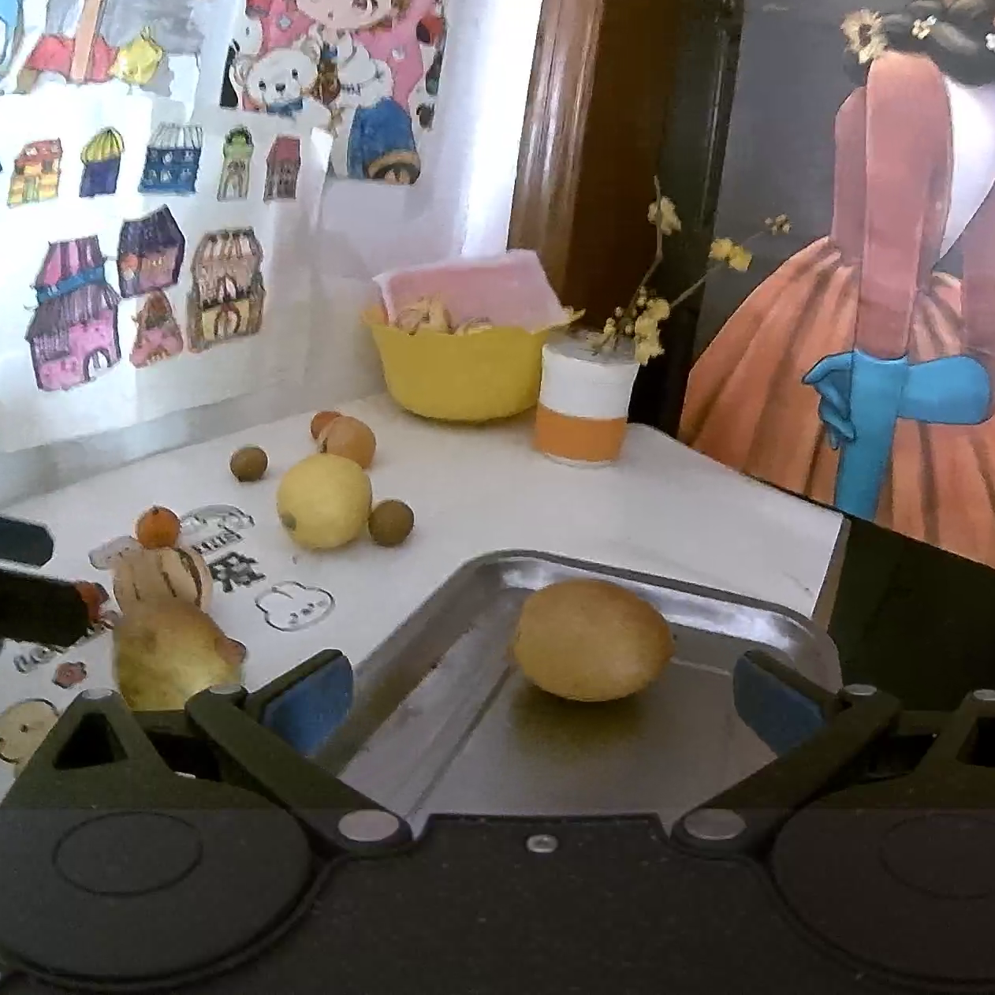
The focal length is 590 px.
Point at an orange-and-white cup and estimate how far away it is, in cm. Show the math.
Pixel: (586, 391)
Edges: (575, 462), (592, 350)
Apparent span = sqrt((592 - 575)^2 + (462 - 350)^2) = 113 px
Real span ≈ 9.5 cm
Distance = focal length * real span / apparent span = 590 * 9.5 / 113 = 49.6 cm
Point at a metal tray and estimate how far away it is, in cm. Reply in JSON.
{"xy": [446, 729], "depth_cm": 22.6}
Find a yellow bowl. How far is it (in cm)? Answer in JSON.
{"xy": [477, 377], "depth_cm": 49.6}
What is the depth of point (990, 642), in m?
0.64
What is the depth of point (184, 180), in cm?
33.6
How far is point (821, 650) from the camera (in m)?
0.27
